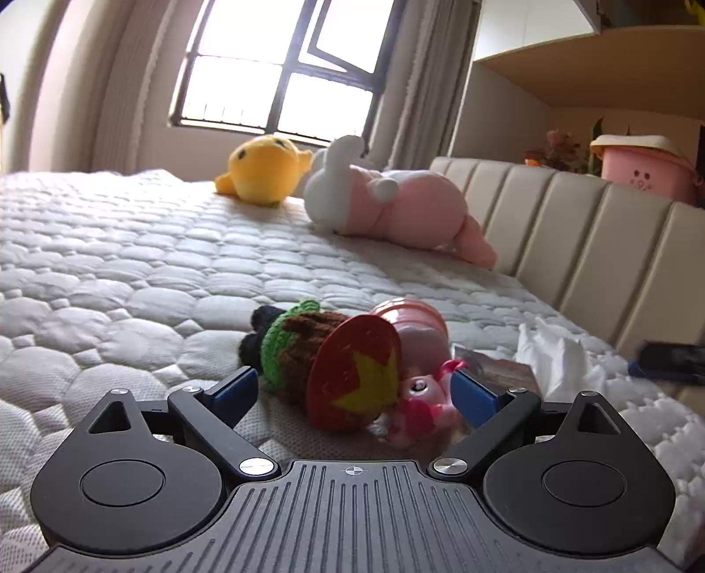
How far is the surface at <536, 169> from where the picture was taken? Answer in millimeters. I'd estimate 790 mm.
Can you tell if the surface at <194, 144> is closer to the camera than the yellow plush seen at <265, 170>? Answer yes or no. no
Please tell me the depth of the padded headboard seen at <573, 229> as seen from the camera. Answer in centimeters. 64.2 cm, roughly.
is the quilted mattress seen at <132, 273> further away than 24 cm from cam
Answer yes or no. yes
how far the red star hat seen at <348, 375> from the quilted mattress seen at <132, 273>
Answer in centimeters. Looks like 30.3 cm.
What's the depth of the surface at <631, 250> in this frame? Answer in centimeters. Estimated at 48.7 cm.
